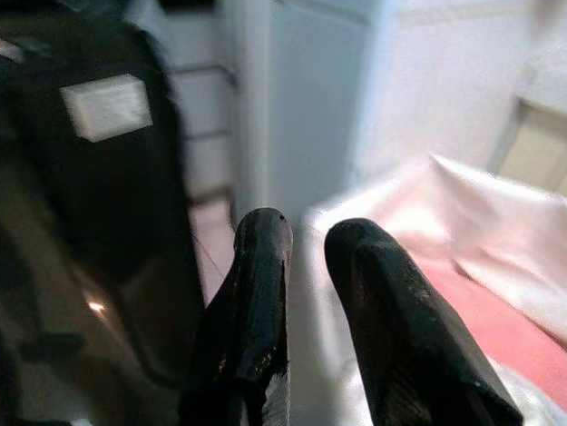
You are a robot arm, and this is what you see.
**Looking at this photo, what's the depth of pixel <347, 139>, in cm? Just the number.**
29.2

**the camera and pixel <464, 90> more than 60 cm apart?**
no

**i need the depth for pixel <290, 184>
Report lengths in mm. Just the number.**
390

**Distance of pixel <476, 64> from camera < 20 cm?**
no

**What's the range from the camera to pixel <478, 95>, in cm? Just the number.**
29.6

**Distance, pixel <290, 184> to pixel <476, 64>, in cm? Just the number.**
19.9

